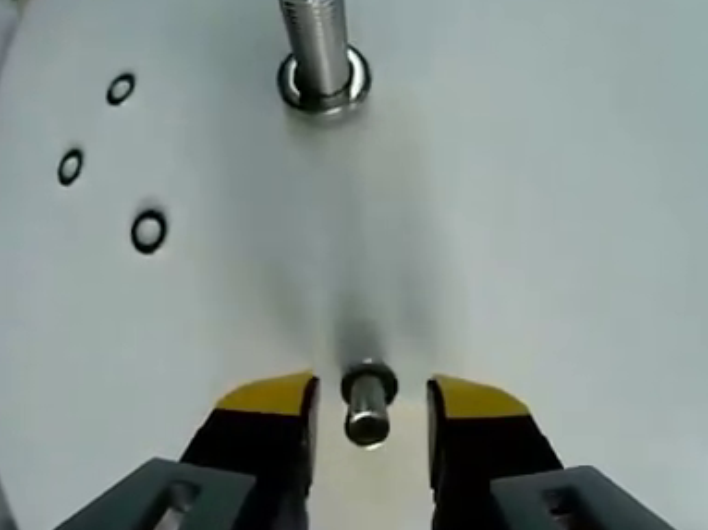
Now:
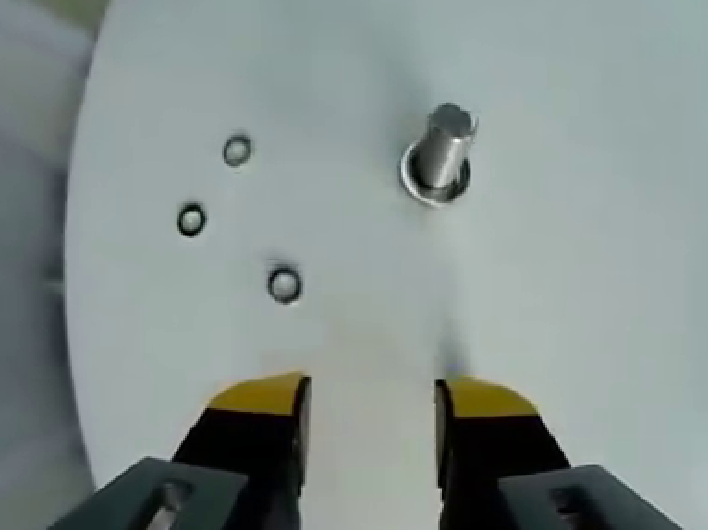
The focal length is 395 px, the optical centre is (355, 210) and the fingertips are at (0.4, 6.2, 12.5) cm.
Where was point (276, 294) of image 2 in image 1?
[140, 241]
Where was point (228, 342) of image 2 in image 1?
[101, 302]
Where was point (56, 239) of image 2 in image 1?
out of view
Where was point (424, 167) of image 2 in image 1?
[304, 71]
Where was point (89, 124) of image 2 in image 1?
[5, 88]
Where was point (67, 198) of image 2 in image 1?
out of view
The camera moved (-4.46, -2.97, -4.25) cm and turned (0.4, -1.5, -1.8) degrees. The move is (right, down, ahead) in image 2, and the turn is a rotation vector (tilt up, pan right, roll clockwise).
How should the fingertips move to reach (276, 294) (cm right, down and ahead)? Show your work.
Same point in image 1: (140, 241)
Lens distortion: too large to triangulate
Depth ≈ 19.0 cm
Right of the camera ≈ -3.9 cm
Down from the camera ≈ 4.2 cm
Offset = (right, down, depth) − fingertips = (-3.9, 4.2, 19.0) − (0.4, 6.2, 12.5) = (-4.3, -2.0, 6.5) cm
If I closed now, would that point be between the fingertips? no
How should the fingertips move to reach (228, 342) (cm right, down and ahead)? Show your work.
Same point in image 1: (101, 302)
Lens distortion: too large to triangulate
Depth ≈ 18.4 cm
Right of the camera ≈ -6.4 cm
Down from the camera ≈ 6.7 cm
Offset = (right, down, depth) − fingertips = (-6.4, 6.7, 18.4) − (0.4, 6.2, 12.5) = (-6.8, 0.5, 5.9) cm
If I closed now, would that point be between the fingertips? no
